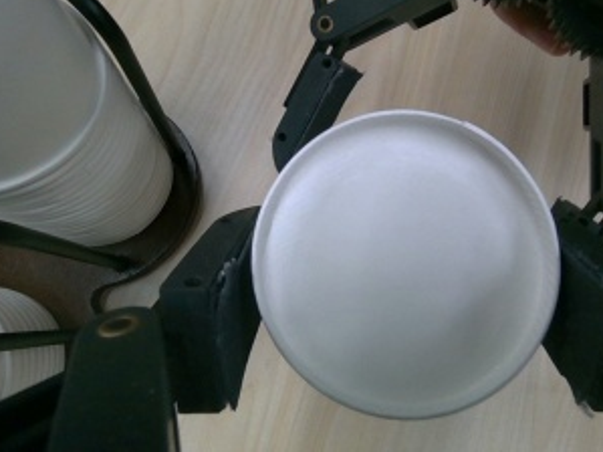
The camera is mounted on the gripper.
Should a person facing the camera turn left to look at the white paper cup @ <406, 255>?
Yes
Which of the image's two halves, right or left, should you print if you want the white paper cup @ <406, 255> out of the print?
Left
